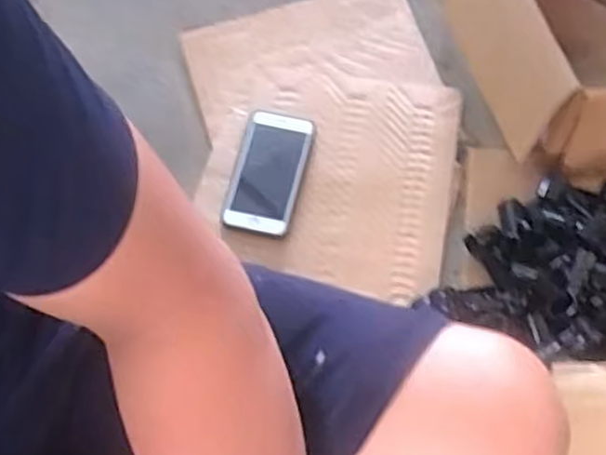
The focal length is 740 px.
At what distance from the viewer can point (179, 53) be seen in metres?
1.03

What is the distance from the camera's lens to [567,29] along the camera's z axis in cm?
100.0

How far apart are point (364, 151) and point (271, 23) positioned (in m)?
0.23

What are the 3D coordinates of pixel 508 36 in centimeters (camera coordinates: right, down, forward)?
(25.2, -22.7, 93.0)

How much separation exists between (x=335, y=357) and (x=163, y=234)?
0.12m

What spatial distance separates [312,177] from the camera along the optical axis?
0.92m

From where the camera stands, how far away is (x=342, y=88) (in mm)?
975

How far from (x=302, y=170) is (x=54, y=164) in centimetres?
63.8

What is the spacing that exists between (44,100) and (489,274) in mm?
627

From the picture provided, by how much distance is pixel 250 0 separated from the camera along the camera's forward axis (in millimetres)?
1083

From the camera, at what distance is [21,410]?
1.528ft

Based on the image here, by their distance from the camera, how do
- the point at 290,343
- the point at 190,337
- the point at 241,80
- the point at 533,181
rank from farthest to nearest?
the point at 241,80 > the point at 533,181 > the point at 290,343 > the point at 190,337

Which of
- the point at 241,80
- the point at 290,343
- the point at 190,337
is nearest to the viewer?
the point at 190,337

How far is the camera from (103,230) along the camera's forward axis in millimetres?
314

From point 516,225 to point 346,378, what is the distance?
1.531ft

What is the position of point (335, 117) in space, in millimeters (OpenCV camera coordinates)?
(42, -132, 949)

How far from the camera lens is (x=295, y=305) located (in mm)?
446

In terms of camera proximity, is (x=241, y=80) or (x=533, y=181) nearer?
(x=533, y=181)

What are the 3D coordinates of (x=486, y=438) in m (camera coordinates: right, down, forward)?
(0.098, 0.113, 0.380)

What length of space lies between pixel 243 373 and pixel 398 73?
686 mm

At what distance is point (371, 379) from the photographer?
408mm

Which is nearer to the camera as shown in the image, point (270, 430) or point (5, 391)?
point (270, 430)
